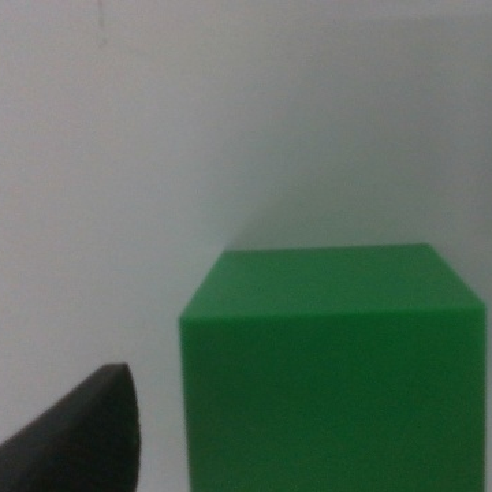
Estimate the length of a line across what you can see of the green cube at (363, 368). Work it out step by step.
Real size ≈ 5.6 cm
Edges: (183, 368), (484, 368)
Apparent size = 484 - 183 = 301 px
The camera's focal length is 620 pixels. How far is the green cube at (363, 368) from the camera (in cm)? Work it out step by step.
Depth = focal length * real size / apparent size = 620 * 5.6 / 301 = 11.5 cm
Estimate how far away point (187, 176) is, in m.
0.154
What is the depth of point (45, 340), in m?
0.160
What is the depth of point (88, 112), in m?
0.151
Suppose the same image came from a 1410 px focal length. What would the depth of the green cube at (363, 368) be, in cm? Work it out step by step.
Depth = focal length * real size / apparent size = 1410 * 5.6 / 301 = 26.2 cm
